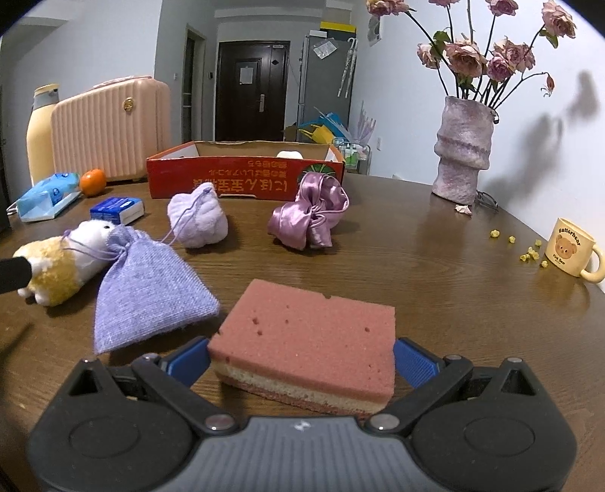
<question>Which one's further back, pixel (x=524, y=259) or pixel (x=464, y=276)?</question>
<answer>pixel (x=524, y=259)</answer>
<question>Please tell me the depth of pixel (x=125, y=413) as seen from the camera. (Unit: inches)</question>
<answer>2.0 inches</answer>
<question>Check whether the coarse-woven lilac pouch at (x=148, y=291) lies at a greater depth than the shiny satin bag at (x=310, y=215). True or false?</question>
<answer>false</answer>
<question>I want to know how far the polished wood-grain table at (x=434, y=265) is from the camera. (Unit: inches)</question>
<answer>11.9 inches</answer>
